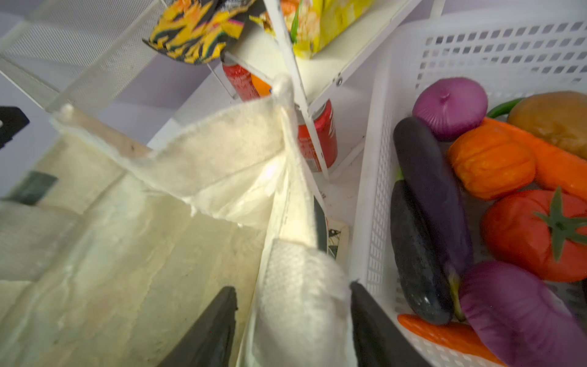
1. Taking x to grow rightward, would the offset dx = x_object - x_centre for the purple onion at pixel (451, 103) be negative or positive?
Positive
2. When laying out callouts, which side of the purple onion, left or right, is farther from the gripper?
Right
